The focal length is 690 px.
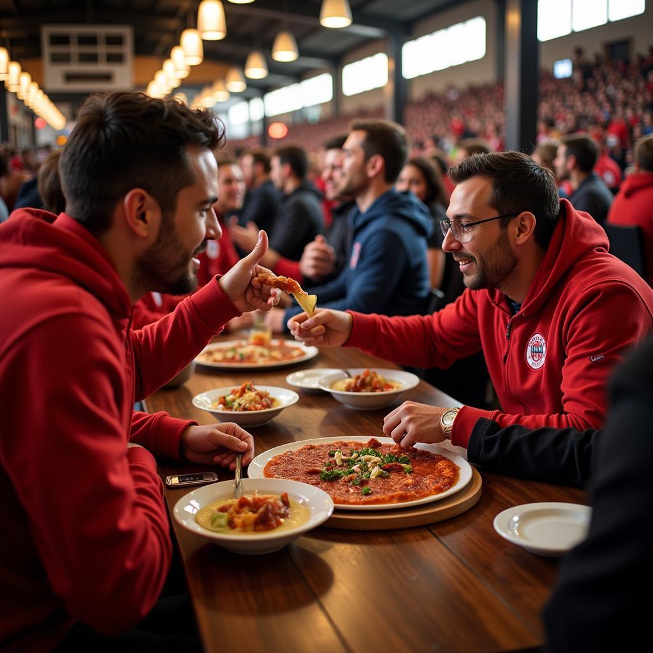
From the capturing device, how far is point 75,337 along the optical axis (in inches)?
43.8

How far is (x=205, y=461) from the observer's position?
5.76 ft

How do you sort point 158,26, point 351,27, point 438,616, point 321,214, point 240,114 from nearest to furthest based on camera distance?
point 438,616 < point 321,214 < point 351,27 < point 158,26 < point 240,114

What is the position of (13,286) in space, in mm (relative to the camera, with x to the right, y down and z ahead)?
(-535, -68, 1175)

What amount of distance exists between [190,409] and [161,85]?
42.1 feet

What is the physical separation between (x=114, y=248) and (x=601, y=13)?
11.8 meters

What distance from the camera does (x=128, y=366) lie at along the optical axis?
1.62m

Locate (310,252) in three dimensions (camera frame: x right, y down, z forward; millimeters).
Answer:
(-93, -441, 4086)

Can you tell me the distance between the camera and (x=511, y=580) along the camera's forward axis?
120 cm

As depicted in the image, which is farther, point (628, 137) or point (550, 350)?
point (628, 137)

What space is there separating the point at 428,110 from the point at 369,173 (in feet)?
39.9

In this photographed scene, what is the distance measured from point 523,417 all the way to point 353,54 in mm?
18967

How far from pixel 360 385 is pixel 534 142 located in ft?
20.3

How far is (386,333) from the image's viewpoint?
8.57 ft

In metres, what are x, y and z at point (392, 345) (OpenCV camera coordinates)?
(0.25, 0.07, 2.62)

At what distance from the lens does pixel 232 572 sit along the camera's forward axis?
1.25 meters

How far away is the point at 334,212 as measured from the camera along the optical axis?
494cm

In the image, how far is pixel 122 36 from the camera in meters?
14.5

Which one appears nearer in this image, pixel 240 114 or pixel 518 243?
pixel 518 243

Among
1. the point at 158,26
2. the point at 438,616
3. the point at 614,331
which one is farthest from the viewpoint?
the point at 158,26

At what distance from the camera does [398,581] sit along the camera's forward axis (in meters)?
1.20

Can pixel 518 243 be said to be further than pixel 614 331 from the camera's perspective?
Yes

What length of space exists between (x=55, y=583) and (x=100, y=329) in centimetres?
41
